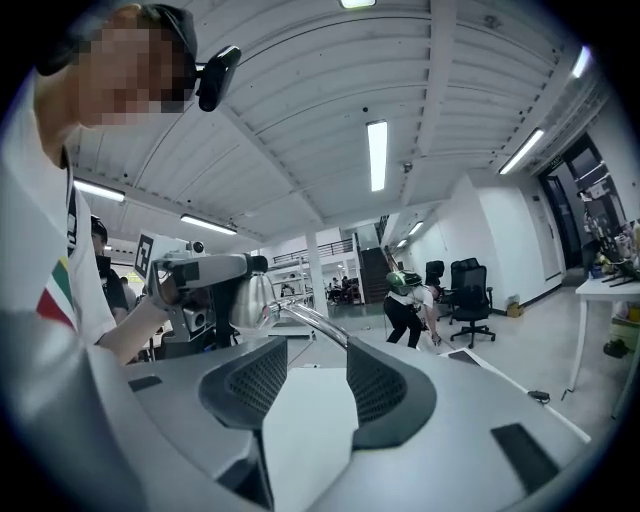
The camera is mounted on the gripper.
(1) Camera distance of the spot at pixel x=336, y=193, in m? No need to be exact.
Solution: 2.84 m
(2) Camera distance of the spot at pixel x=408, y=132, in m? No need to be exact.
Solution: 1.50 m
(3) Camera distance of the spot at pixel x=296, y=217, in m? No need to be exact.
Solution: 3.54 m
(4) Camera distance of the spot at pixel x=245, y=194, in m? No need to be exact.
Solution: 2.44 m
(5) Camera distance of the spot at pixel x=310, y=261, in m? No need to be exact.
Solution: 3.80 m
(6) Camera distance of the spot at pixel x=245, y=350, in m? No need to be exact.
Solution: 0.08 m
